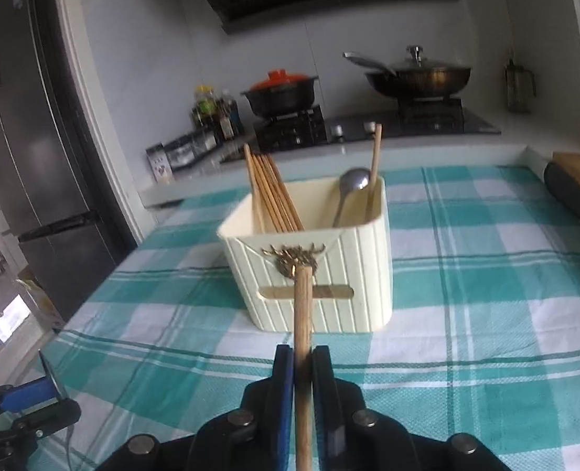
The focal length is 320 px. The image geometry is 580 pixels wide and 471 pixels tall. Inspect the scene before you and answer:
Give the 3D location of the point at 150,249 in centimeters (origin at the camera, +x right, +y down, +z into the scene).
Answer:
(-29.8, 2.6, 64.6)

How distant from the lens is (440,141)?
656mm

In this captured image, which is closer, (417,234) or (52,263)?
(417,234)

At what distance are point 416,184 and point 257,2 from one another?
2.936 ft

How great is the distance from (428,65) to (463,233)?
564 mm

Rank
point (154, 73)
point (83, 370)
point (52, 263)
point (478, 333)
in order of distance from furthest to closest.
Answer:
point (52, 263) > point (154, 73) > point (83, 370) > point (478, 333)

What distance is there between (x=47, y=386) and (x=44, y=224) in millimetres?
1226

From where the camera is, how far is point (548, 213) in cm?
40.9

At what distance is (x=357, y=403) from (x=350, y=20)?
1.268 metres

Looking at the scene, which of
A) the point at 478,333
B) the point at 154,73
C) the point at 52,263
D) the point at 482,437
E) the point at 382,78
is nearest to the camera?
the point at 482,437

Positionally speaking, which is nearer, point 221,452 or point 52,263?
point 221,452

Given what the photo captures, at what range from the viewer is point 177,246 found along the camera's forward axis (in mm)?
623

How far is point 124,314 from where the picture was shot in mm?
458

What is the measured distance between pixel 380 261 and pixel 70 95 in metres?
0.930

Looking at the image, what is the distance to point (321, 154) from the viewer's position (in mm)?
731

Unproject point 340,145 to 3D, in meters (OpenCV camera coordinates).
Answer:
(0.123, -0.227, 0.778)

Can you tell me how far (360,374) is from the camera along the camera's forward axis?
274 millimetres

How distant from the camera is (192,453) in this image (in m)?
0.061

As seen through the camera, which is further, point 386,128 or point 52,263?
point 52,263

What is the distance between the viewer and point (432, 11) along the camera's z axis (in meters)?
0.885

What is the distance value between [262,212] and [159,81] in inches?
36.02

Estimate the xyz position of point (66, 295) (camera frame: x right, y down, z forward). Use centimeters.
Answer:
(-110.1, 26.2, 128.4)

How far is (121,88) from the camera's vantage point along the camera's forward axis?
81.8 cm
